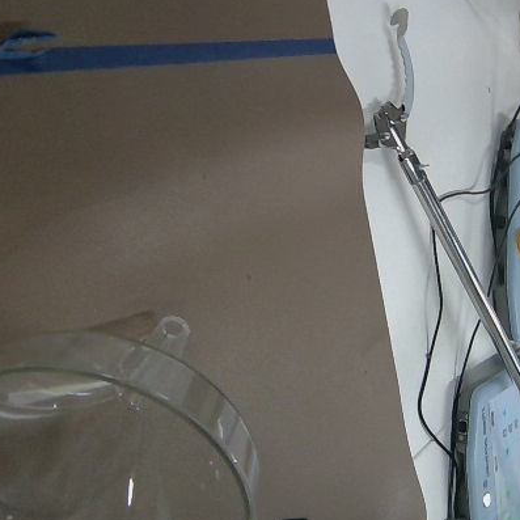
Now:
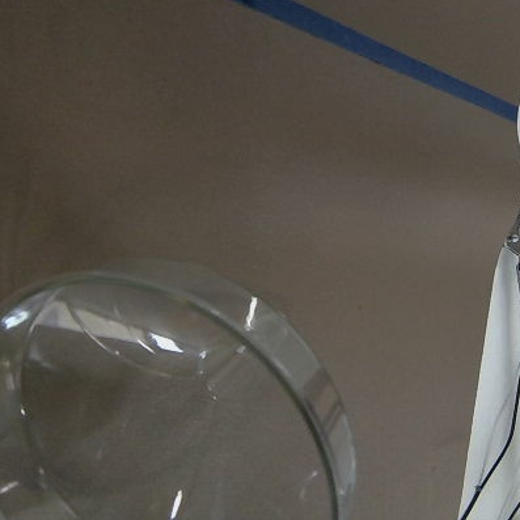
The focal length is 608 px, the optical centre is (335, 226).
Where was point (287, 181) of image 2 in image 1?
[138, 205]
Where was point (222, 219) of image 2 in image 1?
[91, 265]
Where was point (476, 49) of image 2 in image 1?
[271, 6]
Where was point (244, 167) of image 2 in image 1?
[92, 212]
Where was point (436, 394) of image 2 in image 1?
[346, 314]
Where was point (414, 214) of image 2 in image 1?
[268, 178]
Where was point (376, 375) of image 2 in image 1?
[286, 323]
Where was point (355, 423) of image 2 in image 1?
[282, 368]
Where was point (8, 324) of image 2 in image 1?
out of view
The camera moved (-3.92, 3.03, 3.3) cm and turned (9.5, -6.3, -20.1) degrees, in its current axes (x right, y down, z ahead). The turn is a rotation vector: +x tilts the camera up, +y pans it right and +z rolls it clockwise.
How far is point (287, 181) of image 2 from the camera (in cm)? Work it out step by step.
Same point in image 1: (138, 205)
Lens distortion: small
Without the rotation = (138, 205) rotated by (-9.5, 6.3, 20.1) degrees = (210, 250)
Disparity in x = 210 - 287 = -77 px
Pixels from centre = 210 - 335 = -125 px
Depth = (focal length * move right - pixels from centre * move ahead) / disparity = (608 * (-3.92) - (-125) * 3.3) / (-77) = (-2383.36 - (-412.5)) / (-77) = -1970.86 / (-77) = 25.6 cm
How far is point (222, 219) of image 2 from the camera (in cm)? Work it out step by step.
Same point in image 1: (91, 265)
Lens distortion: small
Without the rotation = (91, 265) rotated by (-9.5, 6.3, 20.1) degrees = (146, 289)
Disparity in x = 146 - 222 = -76 px
Pixels from centre = 146 - 335 = -189 px
Depth = (focal length * move right - pixels from centre * move ahead) / disparity = (608 * (-3.92) - (-189) * 3.3) / (-76) = (-2383.36 - (-623.7)) / (-76) = -1759.66 / (-76) = 23.2 cm
